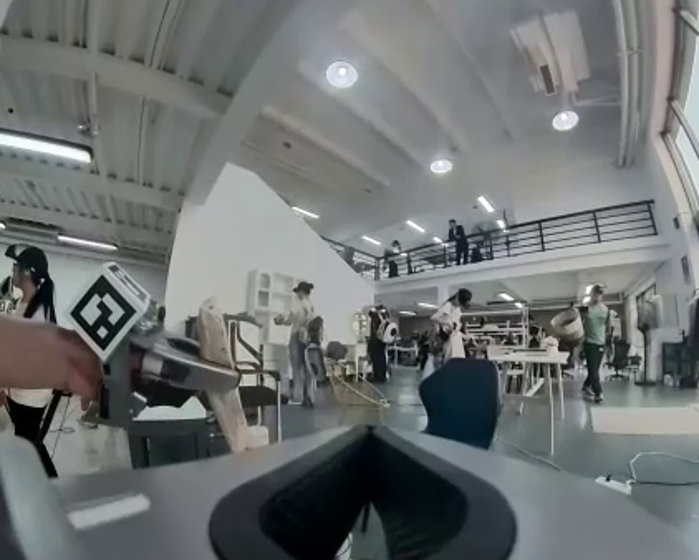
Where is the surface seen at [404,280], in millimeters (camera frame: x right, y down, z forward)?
(1587, 11, 7014)

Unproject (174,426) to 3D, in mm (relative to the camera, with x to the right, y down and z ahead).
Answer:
(-885, 698, 991)

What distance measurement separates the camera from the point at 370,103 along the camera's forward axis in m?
5.063

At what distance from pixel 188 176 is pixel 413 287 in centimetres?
577.5

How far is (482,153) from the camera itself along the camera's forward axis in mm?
6034

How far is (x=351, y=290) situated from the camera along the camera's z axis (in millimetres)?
5280

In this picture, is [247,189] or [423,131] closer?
[247,189]

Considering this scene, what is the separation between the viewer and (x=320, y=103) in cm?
507.7

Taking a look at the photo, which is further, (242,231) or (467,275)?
(467,275)

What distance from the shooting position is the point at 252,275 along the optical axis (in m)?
3.829

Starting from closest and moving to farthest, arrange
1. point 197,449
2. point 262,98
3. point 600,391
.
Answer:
point 197,449 → point 262,98 → point 600,391

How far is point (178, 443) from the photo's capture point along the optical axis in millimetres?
1367

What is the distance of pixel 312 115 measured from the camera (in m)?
5.394

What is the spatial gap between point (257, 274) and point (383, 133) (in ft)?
15.149

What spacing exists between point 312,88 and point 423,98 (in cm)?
237.3

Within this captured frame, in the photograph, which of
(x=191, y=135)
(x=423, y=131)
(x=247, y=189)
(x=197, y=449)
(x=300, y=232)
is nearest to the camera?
(x=197, y=449)

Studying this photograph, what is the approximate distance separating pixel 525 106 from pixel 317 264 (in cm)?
559.7

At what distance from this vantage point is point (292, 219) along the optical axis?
4596 mm

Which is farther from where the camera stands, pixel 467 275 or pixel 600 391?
pixel 467 275

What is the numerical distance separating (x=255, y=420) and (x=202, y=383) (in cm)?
230.2

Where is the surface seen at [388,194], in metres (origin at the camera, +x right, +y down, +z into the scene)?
(1.213, -2.751, 7.774)

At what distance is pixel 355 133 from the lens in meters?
5.969

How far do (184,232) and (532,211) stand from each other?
22.191 ft
